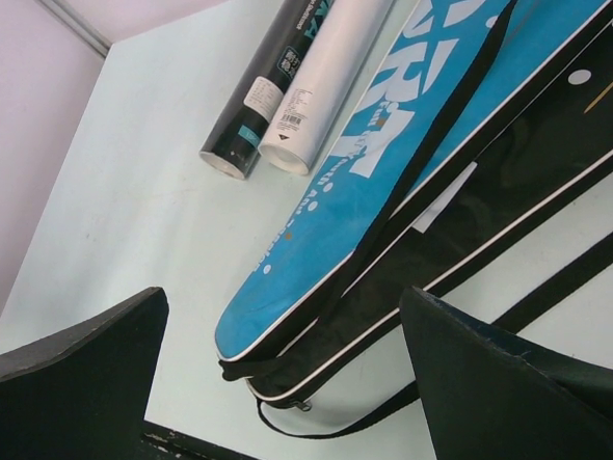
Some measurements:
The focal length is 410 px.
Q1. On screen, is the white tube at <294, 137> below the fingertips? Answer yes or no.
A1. no

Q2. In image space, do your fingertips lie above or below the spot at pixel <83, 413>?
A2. above

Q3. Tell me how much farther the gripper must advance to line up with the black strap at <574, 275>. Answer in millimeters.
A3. ~111 millimeters

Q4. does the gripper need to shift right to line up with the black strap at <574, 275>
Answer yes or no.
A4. yes

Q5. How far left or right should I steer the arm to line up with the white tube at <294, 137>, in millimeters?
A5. right by 10 millimeters

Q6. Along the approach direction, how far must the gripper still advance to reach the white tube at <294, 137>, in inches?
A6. ~11.8 inches

